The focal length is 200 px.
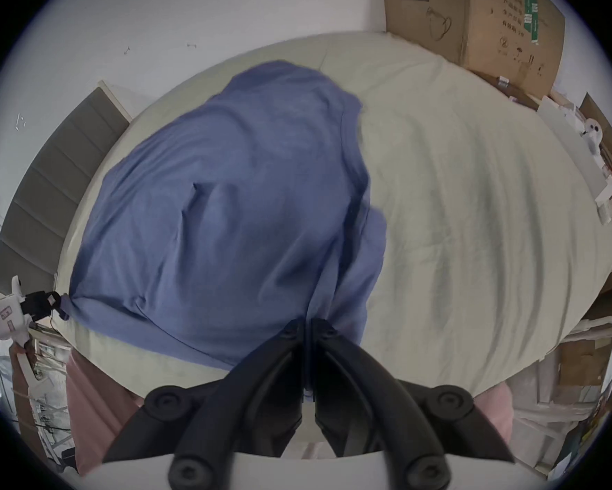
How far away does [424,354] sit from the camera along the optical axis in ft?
0.352

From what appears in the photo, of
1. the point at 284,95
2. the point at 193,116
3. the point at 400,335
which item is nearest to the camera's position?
the point at 400,335

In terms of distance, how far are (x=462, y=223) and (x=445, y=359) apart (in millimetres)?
110

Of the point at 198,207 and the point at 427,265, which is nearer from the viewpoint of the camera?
the point at 427,265

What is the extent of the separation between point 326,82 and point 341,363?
0.344 meters

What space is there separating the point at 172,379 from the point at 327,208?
0.712ft

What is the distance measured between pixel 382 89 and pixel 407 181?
197 millimetres

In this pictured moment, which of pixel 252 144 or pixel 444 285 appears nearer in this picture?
pixel 444 285

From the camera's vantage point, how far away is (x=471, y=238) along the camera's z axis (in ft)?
0.417

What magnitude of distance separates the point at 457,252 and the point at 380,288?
0.236ft

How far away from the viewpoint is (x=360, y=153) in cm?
17.7

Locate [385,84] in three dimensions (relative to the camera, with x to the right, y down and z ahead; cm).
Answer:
(12.8, -25.9, 23.2)

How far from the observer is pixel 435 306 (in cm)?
11.8

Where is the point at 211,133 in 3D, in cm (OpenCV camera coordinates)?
(-13.9, -16.4, 23.9)

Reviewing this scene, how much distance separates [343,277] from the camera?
0.439 ft

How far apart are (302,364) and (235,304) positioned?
0.085m

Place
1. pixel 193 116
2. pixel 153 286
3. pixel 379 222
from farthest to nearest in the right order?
pixel 193 116, pixel 153 286, pixel 379 222

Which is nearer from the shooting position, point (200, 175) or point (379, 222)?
point (379, 222)

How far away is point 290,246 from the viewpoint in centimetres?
15.2

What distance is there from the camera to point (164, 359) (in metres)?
0.141

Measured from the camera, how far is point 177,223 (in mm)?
194

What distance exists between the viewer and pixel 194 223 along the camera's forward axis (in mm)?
188

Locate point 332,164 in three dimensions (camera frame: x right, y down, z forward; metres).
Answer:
(0.025, -0.077, 0.177)
